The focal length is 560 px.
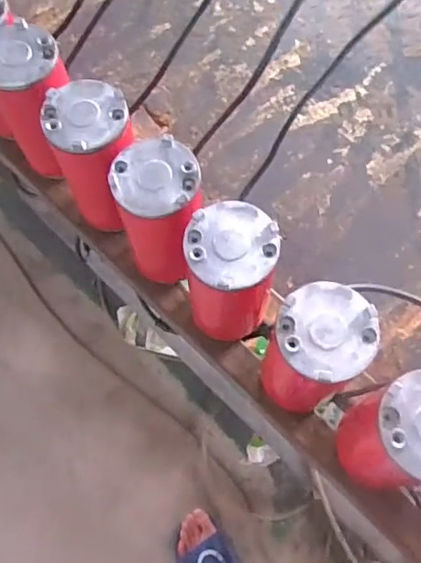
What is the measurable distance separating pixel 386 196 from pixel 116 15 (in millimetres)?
445

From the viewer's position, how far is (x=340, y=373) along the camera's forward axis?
408 mm

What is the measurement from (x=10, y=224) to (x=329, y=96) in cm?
113.3

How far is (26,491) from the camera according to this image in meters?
1.304

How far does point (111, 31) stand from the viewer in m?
0.744

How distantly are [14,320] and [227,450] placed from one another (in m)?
0.602

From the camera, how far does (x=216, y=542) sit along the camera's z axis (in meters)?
1.245

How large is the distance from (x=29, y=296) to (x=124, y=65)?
874mm

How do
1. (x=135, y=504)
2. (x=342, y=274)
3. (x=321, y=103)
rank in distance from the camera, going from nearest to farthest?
(x=342, y=274)
(x=321, y=103)
(x=135, y=504)

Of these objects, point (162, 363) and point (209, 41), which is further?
point (162, 363)

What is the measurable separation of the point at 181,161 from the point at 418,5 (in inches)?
19.23

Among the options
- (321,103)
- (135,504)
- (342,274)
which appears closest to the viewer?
(342,274)

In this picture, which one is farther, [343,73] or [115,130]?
[343,73]

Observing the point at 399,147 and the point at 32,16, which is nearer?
the point at 399,147

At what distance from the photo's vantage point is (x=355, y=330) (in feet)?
1.370

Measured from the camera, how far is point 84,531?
51.32 inches

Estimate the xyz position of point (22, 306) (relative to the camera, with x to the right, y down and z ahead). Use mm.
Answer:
(-477, 62, 1413)

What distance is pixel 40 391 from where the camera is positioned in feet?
4.468

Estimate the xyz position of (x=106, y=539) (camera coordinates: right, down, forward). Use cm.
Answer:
(-23.7, 58.8, 130.4)

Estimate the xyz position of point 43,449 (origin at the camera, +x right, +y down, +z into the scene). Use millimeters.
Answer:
(-394, 395, 1333)

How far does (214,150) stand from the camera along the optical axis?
67.6 centimetres

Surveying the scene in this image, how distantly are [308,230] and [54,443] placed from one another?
0.964 m

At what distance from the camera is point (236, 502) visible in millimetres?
1271
